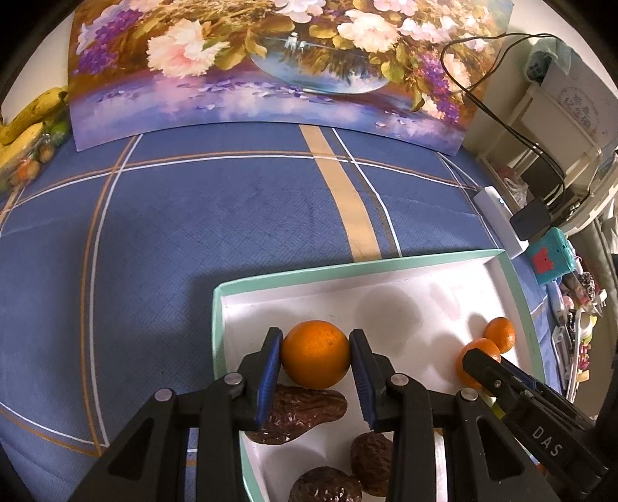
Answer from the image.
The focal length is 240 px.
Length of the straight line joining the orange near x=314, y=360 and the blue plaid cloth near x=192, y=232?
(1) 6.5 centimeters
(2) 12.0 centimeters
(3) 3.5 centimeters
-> 2
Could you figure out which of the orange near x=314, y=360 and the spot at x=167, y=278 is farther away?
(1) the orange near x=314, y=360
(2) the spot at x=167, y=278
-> 2
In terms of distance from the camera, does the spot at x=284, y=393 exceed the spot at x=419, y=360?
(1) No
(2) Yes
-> 1
